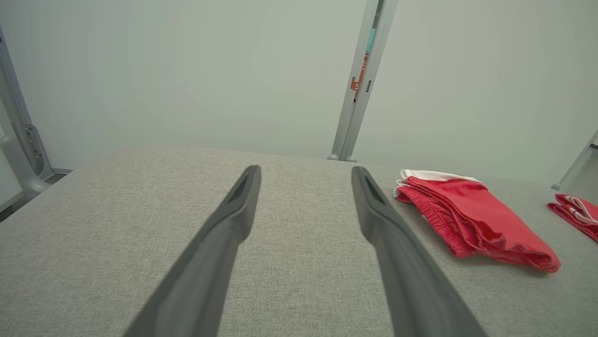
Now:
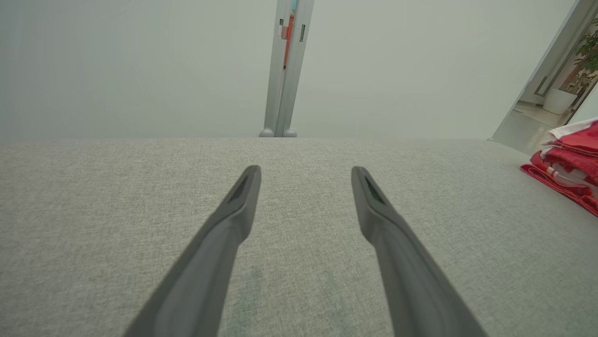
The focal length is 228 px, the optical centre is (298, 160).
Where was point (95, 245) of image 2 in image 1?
[265, 198]
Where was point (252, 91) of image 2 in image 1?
[326, 126]
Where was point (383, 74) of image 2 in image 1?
[436, 117]
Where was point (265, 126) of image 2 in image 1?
[332, 153]
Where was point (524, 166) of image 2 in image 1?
[550, 204]
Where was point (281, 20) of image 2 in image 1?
[353, 78]
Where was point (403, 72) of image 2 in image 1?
[456, 116]
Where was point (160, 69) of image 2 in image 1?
[267, 109]
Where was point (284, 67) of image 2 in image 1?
[352, 110]
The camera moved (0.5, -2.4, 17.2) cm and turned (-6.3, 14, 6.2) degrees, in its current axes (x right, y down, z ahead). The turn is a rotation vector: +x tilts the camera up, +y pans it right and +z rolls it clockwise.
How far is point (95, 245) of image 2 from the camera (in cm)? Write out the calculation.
Match in image 1: (265, 198)
Lens distortion: too large to triangulate
Depth by eye ≈ 13.4 cm
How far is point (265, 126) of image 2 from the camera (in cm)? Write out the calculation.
Match in image 1: (332, 153)
Lens distortion: small
With the camera's turn undone = (332, 153) rotated by (6.3, -14, -6.2) degrees = (274, 127)
Shift in x = 274 - 265 = 9 px, too small to triangulate
Depth by eye ≈ 62.0 cm
